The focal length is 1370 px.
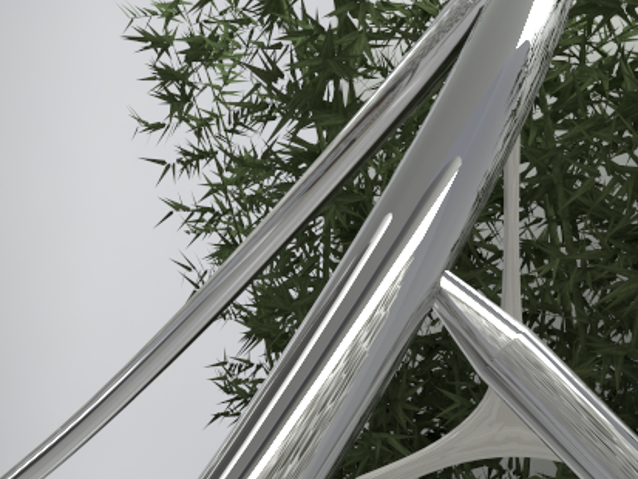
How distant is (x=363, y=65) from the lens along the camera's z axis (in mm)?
4383

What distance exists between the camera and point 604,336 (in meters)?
3.56

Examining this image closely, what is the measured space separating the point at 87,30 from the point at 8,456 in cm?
285

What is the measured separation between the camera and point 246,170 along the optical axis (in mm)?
4476

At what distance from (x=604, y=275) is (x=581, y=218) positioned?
1.10 ft

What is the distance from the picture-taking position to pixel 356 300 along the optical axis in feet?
2.51

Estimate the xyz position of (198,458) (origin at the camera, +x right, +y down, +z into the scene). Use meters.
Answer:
(-0.83, 1.52, 9.40)

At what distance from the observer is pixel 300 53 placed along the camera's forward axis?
460cm

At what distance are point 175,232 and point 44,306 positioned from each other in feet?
3.55

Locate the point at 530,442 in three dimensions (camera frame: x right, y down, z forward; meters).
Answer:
(0.23, 0.22, 1.52)

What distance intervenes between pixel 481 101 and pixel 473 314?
0.54ft

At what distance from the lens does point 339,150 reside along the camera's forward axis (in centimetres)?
205

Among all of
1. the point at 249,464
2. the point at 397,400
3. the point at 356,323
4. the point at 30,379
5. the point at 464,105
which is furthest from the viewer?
the point at 30,379

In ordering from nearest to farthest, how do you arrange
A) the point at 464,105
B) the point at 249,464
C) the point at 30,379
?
the point at 249,464 < the point at 464,105 < the point at 30,379

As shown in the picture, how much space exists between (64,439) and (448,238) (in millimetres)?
1964

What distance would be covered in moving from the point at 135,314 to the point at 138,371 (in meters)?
6.74

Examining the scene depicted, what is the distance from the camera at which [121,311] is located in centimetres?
913

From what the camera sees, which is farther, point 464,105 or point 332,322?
point 464,105

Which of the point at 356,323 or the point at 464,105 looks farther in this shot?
the point at 464,105

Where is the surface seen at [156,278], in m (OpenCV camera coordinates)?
(-1.10, 0.27, 9.28)

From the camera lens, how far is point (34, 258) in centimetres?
882

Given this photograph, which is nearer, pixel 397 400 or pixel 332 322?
pixel 332 322

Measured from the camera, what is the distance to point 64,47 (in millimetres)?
8987
